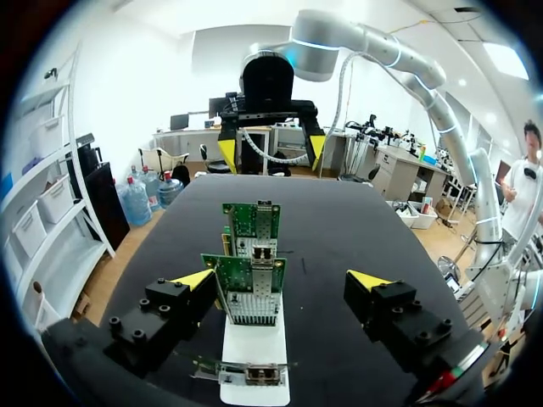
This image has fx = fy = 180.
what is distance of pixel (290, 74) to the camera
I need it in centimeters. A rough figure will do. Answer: 19
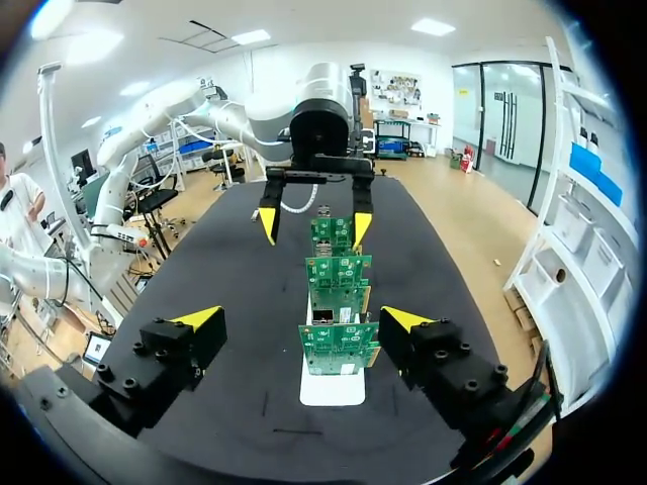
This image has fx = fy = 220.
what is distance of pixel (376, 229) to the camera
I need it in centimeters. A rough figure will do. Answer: 50
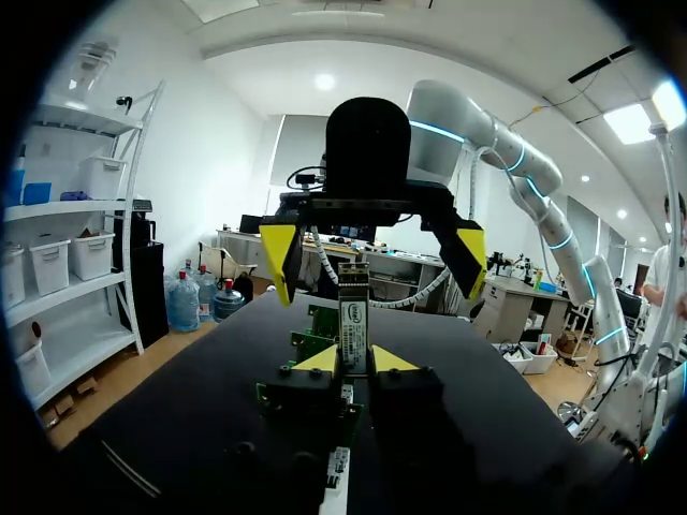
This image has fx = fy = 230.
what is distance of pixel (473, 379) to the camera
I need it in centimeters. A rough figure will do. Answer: 37
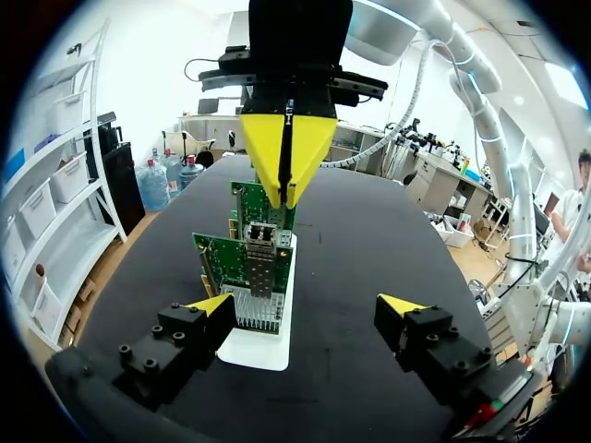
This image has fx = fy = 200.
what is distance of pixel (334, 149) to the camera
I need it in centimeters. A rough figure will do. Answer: 275
